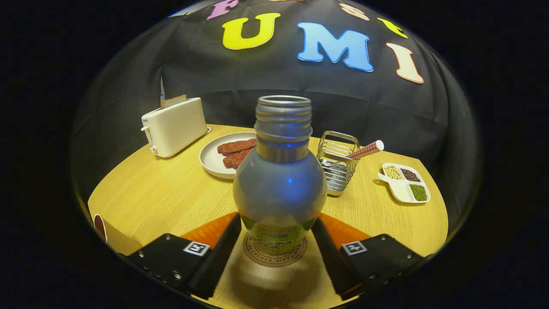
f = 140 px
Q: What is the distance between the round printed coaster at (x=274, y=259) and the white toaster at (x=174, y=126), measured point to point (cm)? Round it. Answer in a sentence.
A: From the round printed coaster at (x=274, y=259) to the white toaster at (x=174, y=126) it is 45 cm.
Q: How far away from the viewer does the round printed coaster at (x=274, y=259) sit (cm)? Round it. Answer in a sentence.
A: The distance from the camera to the round printed coaster at (x=274, y=259) is 13 cm.
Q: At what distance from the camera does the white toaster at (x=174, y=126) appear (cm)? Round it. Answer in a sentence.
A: The scene depth at the white toaster at (x=174, y=126) is 33 cm.
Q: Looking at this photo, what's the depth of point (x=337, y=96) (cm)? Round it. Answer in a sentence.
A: The camera is separated from point (x=337, y=96) by 44 cm.
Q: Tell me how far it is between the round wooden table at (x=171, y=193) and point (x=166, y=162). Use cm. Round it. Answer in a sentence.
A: Measured point to point, the round wooden table at (x=171, y=193) and point (x=166, y=162) are 17 cm apart.
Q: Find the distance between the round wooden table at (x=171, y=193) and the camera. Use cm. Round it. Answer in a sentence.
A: The round wooden table at (x=171, y=193) sits 23 cm from the camera.
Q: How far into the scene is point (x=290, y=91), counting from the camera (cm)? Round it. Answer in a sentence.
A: Point (x=290, y=91) is at a depth of 49 cm.
